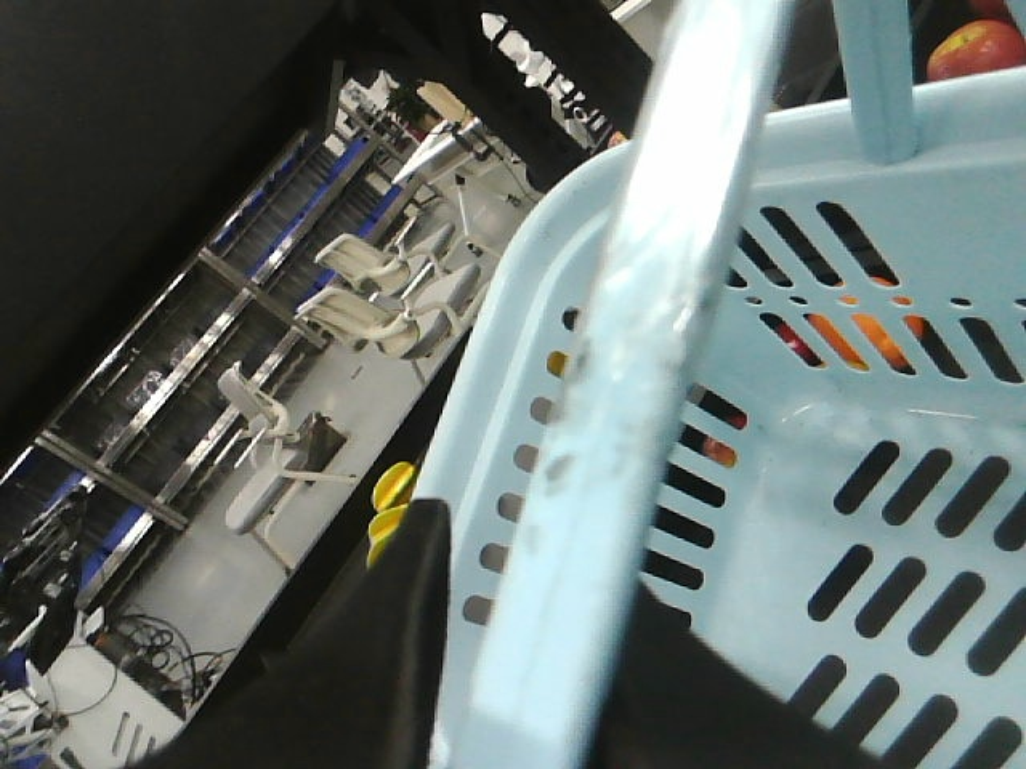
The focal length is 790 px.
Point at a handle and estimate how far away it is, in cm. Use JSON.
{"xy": [547, 660], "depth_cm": 7.5}
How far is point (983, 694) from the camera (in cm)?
24.3
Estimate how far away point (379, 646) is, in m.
0.078
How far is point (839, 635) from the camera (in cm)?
28.3
